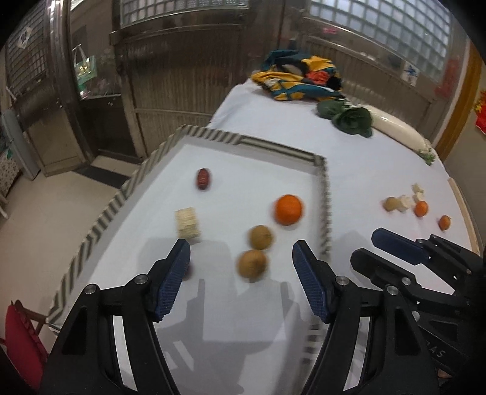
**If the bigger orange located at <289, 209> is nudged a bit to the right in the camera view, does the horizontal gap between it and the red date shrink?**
no

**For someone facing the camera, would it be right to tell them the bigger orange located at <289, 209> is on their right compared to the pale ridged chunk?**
no

